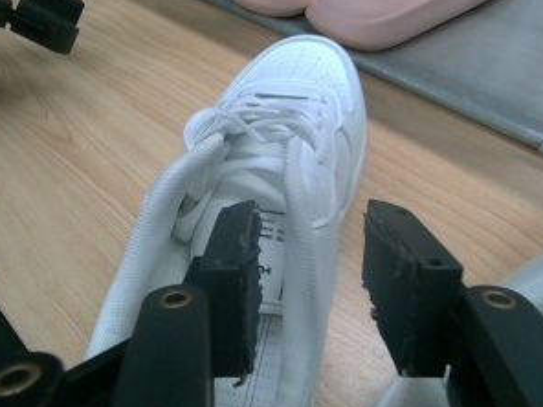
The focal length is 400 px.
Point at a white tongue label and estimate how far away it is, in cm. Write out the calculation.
Position in the image: (274, 219)
Opposite edges: (272, 211), (272, 312)
Span in the image = 312 − 211 = 101 px
True span ≈ 4.4 cm
Depth = focal length × true span ÷ span in the image = 400 × 4.4 ÷ 101 = 17.4 cm
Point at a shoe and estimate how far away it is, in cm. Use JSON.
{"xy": [274, 142], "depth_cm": 17.9}
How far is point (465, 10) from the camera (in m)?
0.350
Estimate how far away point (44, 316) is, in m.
0.222
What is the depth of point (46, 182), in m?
0.278
